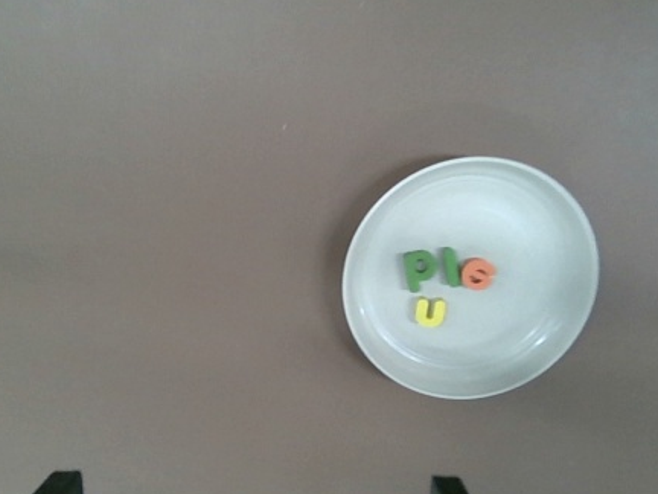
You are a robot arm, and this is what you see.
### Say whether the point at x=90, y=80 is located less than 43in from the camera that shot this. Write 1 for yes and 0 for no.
1

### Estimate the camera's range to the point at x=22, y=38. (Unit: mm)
435mm.

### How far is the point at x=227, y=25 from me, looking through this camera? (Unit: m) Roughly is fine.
0.44m.

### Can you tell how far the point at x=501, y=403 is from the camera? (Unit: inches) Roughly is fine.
20in.

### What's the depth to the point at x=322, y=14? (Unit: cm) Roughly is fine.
44cm.

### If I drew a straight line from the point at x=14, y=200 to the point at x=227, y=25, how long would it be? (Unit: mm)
220mm.

